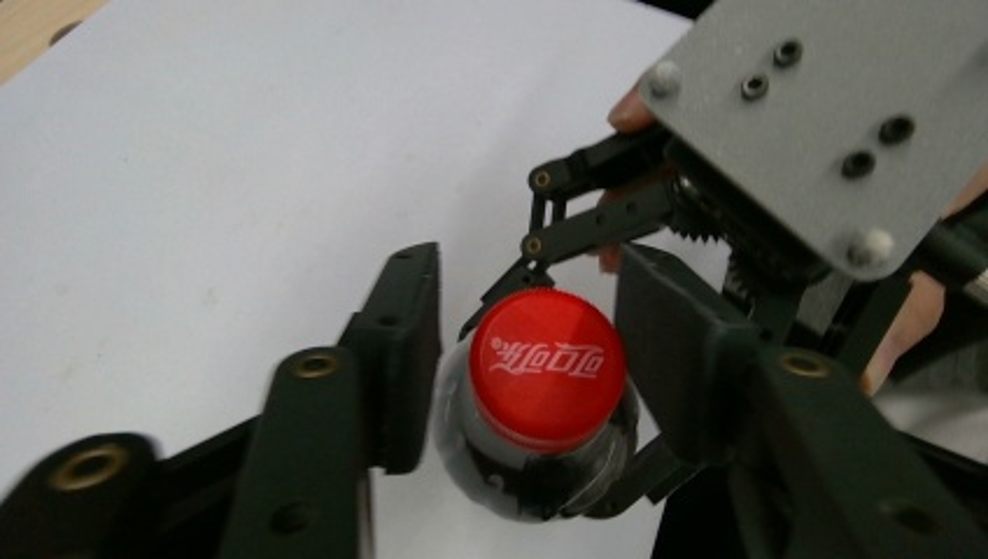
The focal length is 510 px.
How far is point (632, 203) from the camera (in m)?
0.161
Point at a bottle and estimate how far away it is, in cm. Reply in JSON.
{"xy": [537, 404], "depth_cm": 8.8}
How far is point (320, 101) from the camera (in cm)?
35.6
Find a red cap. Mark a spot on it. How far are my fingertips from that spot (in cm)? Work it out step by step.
Where the fingertips would meet: pixel (539, 288), depth ≈ 11.2 cm
Red cap: pixel (546, 352), depth ≈ 9.2 cm
Ahead = object depth - fingertip depth = 9.2 - 11.2 = -2.0 cm
Right of the fingertips ≈ 0.0 cm
Down from the fingertips ≈ 1.1 cm
Distance = √(ahead² + right² + down²) = √((-2.0)² + 0.0² + 1.1²) = 2.3 cm
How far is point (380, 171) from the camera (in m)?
0.337
